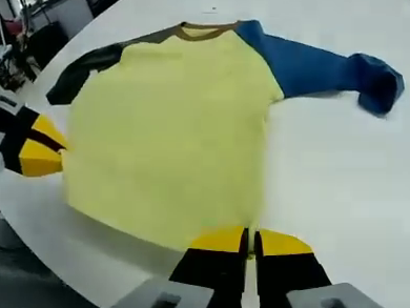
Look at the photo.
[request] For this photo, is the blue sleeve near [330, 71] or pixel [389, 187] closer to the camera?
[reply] Pixel [389, 187] is in front.
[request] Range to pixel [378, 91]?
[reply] Around 21.8 cm.
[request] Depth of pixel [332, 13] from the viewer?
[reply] 36.7 cm.
